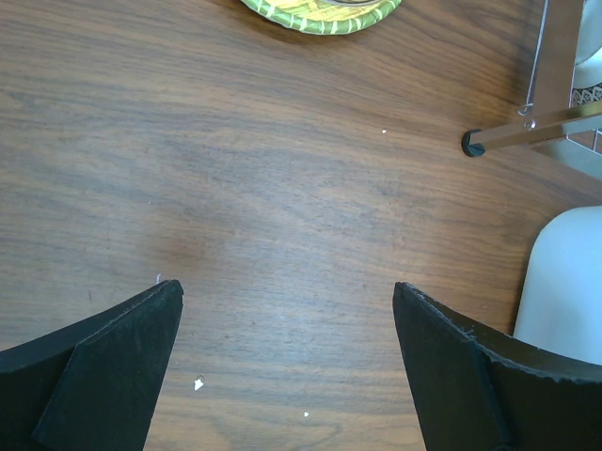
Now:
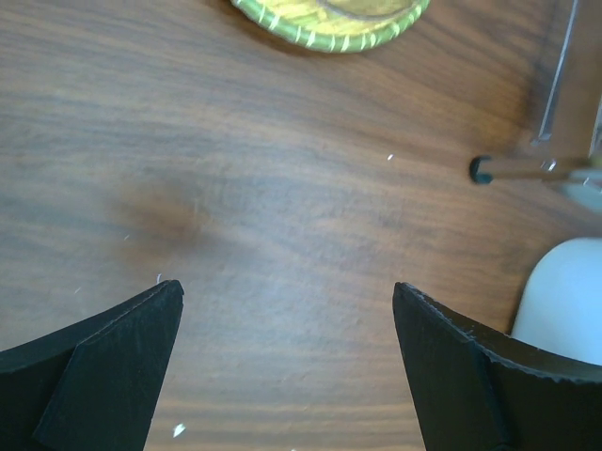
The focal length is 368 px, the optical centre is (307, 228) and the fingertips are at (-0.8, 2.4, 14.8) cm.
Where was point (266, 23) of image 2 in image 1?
[263, 12]
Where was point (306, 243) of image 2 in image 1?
[309, 210]
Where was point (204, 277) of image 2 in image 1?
[218, 240]
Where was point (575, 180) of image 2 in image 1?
[558, 137]
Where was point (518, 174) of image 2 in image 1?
[506, 140]
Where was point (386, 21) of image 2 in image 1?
[369, 7]
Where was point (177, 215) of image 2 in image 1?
[193, 183]
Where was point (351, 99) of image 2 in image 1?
[344, 79]
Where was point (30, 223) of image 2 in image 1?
[68, 188]
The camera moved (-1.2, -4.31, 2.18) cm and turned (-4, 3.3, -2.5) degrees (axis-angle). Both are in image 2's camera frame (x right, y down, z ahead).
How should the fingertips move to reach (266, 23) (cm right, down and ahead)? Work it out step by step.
Same point in image 1: (263, 12)
Lens distortion: small
With the camera's turn undone = (263, 12) rotated by (4, -3.3, 2.5) degrees = (249, -28)
Shift in y = -28 - 23 = -51 px
Pixels from centre = -28 - 228 = -256 px
Depth = (focal length * move down - pixels from centre * move ahead) / shift = (368 * (-4.31) - (-256) * 2.18) / (-51) = (-1586.08 - (-558.08)) / (-51) = -1028 / (-51) = 20.2 cm
Right of the camera ≈ -2.3 cm
Down from the camera ≈ -11.4 cm
From the fingertips = (right, down, depth) - fingertips = (-2.3, -11.4, 20.2) - (-0.8, 2.4, 14.8) = (-1.5, -13.8, 5.4) cm
Between the fingers? no
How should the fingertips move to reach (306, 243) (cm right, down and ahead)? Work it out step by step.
Same point in image 1: (309, 210)
Lens distortion: small
With the camera's turn undone = (309, 210) rotated by (4, -3.3, 2.5) degrees = (289, 184)
Shift in y = 184 - 243 = -59 px
Pixels from centre = 184 - 228 = -44 px
Depth = (focal length * move down - pixels from centre * move ahead) / shift = (368 * (-4.31) - (-44) * 2.18) / (-59) = (-1586.08 - (-95.92)) / (-59) = -1490.16 / (-59) = 25.3 cm
Right of the camera = (x - centre x) * depth / focal length = (306 - 307) * 25.3 / 368 = -0.1 cm
Down from the camera = (y - centre y) * depth / focal length = (243 - 228) * 25.3 / 368 = 1.0 cm
From the fingertips = (right, down, depth) - fingertips = (-0.1, 1.0, 25.3) - (-0.8, 2.4, 14.8) = (0.7, -1.4, 10.5) cm
Between the fingers? no
